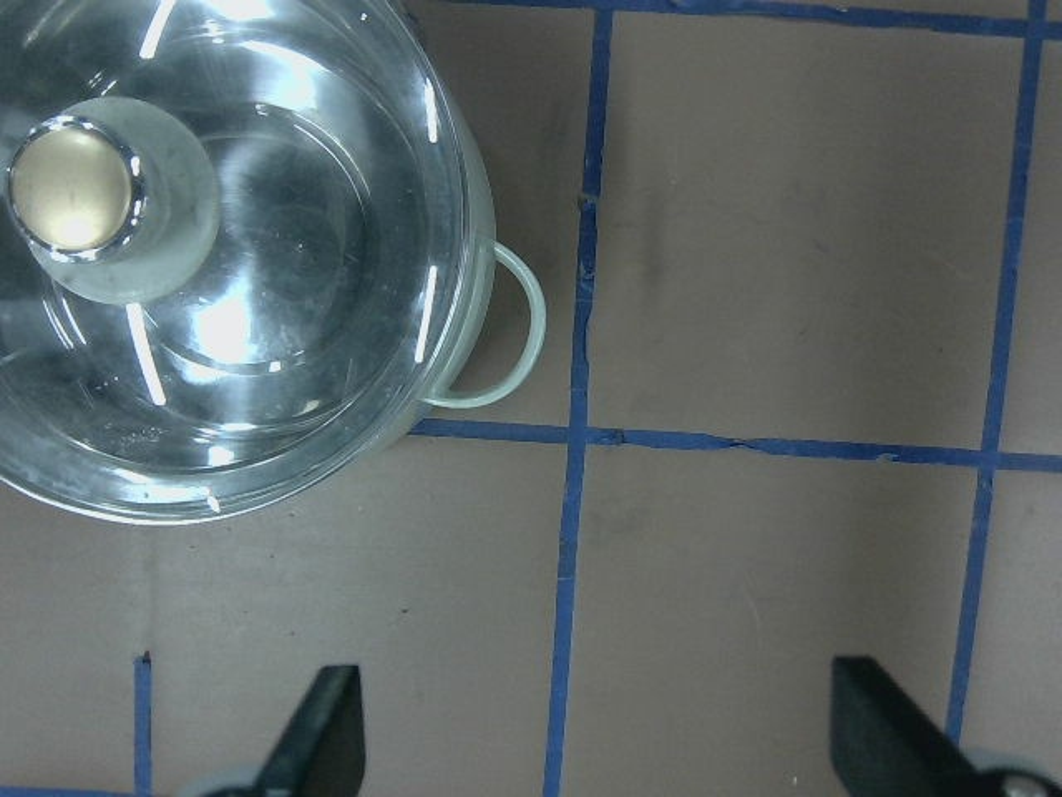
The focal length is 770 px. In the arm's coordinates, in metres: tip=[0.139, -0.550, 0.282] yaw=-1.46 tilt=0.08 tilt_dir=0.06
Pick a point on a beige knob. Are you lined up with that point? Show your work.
Beige knob: at (72, 181)
Where the gripper would land: (556, 482)
Offset right in the image ≈ -0.150 m
Offset up in the image ≈ 0.124 m
Image right, in the arm's axes = (cos(yaw), sin(yaw)) = (cos(-1.46), sin(-1.46)) = (0.111, -0.994)
Image up, in the arm's axes = (-sin(yaw), cos(yaw)) = (0.994, 0.111)
Move = offset right × image right + offset up × image up = -0.150 × (0.111, -0.994) + 0.124 × (0.994, 0.111) = (0.107, 0.163) m
Target = tip + move = (0.139, -0.550) + (0.107, 0.163) = (0.246, -0.387) m
Length of the move = √(0.107² + 0.163²) = 0.195 m
Lined up (within 0.02 m)? 0.195 ≥ 0.02, so no
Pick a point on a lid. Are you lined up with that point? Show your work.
Lid: at (271, 211)
Where the gripper would land: (556, 482)
Offset right in the image ≈ -0.135 m
Offset up in the image ≈ 0.143 m
Image right, in the arm's axes = (cos(yaw), sin(yaw)) = (cos(-1.46), sin(-1.46)) = (0.111, -0.994)
Image up, in the arm's axes = (-sin(yaw), cos(yaw)) = (0.994, 0.111)
Move = offset right × image right + offset up × image up = -0.135 × (0.111, -0.994) + 0.143 × (0.994, 0.111) = (0.127, 0.150) m
Target = tip + move = (0.139, -0.550) + (0.127, 0.150) = (0.266, -0.400) m
Length of the move = √(0.127² + 0.150²) = 0.197 m
Lined up (within 0.02 m)? 0.197 ≥ 0.02, so no
